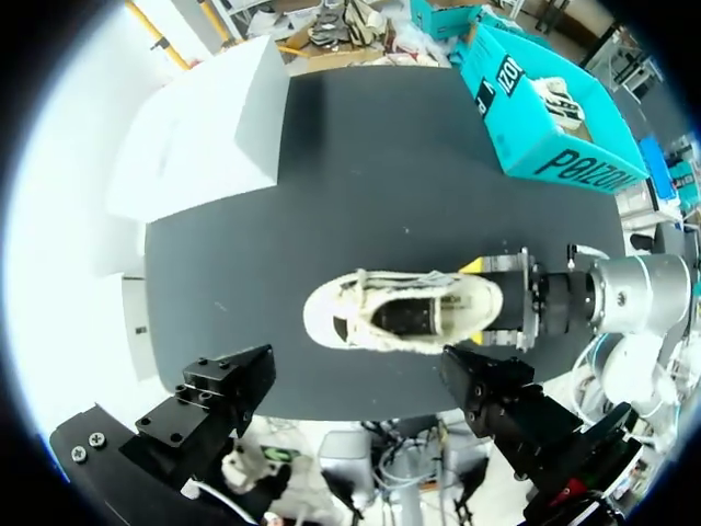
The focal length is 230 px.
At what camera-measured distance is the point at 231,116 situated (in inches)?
8.06

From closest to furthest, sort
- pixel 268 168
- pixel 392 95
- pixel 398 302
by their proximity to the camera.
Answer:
pixel 398 302, pixel 268 168, pixel 392 95

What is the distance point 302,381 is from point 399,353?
15.7 cm

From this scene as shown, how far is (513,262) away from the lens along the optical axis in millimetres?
256

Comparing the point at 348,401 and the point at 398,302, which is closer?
the point at 398,302

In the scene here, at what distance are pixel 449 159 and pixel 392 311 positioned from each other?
264mm

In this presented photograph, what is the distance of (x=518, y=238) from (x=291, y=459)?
1.635m

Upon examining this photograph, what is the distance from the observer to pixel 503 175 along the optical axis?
0.321m

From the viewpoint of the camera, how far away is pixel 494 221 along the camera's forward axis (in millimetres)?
318

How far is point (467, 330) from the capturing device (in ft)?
0.880

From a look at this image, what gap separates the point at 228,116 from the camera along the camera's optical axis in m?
0.205

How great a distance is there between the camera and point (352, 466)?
724 mm

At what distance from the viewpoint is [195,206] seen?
0.356 meters

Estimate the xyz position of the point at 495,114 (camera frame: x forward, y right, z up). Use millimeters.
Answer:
(282, 235, 274)

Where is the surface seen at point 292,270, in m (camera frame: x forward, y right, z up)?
(0.336, -0.101, 0.002)

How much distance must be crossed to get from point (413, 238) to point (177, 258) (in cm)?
44.0

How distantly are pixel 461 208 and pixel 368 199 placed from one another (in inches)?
5.68

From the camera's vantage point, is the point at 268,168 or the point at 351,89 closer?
the point at 268,168

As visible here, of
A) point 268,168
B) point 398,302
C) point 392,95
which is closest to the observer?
point 398,302

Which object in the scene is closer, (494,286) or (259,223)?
(494,286)

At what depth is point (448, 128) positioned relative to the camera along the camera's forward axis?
332mm

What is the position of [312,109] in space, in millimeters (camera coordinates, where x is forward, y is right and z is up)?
(350, -90, 306)

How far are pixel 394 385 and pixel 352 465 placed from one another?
77.2cm
